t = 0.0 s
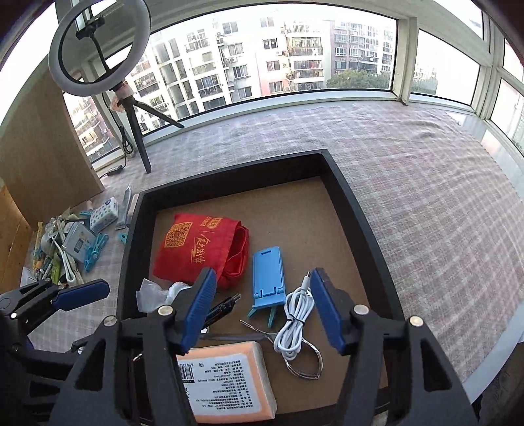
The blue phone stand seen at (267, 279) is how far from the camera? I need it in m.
0.219 metres
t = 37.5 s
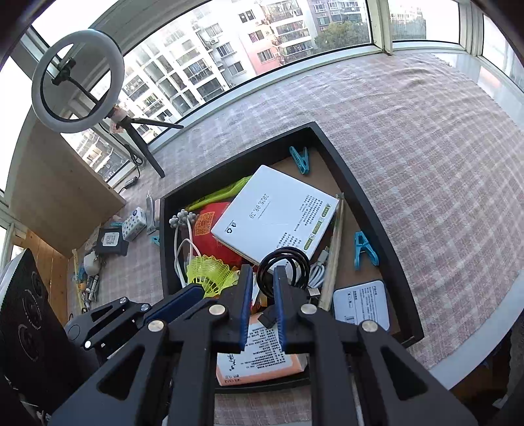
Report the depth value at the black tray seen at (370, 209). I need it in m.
0.215 metres
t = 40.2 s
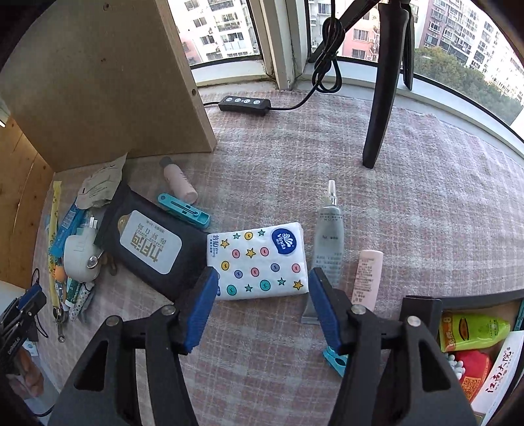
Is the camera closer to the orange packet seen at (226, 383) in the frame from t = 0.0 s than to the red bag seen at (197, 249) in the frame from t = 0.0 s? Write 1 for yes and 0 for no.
1
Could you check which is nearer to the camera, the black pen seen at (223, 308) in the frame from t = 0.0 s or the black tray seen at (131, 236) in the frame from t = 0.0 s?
The black pen
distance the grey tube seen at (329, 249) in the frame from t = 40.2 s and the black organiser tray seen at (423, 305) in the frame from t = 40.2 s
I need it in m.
0.090 metres
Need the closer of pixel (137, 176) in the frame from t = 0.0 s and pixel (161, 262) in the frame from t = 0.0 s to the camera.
Pixel (161, 262) in the frame from t = 0.0 s
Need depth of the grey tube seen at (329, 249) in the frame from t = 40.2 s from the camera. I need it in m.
0.153 metres
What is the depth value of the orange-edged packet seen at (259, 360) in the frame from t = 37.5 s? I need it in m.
0.188 metres
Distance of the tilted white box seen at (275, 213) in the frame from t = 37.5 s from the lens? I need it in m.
0.246 metres
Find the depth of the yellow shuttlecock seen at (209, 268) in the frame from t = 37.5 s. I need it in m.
0.248 metres
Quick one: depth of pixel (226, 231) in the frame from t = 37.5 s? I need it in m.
0.239 metres
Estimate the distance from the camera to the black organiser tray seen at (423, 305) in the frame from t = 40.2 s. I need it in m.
0.102 metres
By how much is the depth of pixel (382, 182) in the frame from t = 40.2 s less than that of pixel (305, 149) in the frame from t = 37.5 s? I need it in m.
0.156 metres
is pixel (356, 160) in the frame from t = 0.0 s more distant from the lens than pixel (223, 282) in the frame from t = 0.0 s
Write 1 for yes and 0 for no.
1
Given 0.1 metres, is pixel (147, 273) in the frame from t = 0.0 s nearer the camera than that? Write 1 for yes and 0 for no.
0
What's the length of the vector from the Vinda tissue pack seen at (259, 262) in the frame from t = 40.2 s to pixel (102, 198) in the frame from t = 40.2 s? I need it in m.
0.222 metres
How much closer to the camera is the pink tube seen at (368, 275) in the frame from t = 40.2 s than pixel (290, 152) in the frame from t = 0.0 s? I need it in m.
0.235 metres
